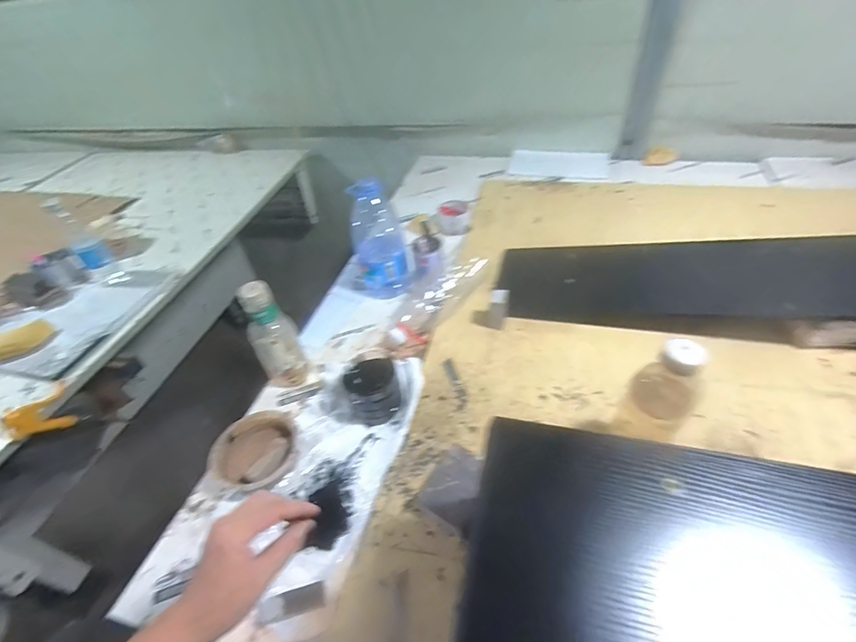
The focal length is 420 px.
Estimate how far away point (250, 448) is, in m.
0.624
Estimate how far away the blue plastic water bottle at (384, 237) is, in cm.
86.1
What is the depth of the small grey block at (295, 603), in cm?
49.7
